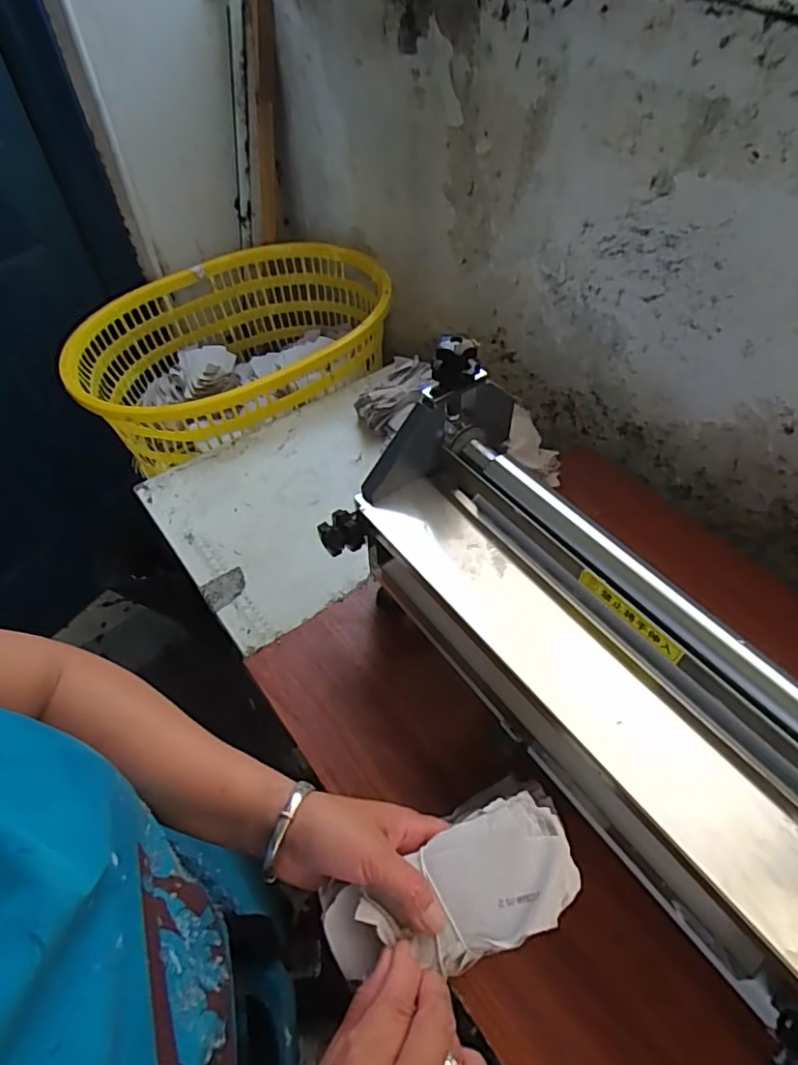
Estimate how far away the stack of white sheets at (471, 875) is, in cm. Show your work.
Endpoints: (335, 961), (567, 839)
Actual size ≈ 16.6 cm
Size in pixels = √((567 − 335)² + (961 − 839)²) = 262 px
Focal length ≈ 570 px
Depth = focal length × actual size / size in pixels = 570 × 16.6 / 262 = 36.1 cm
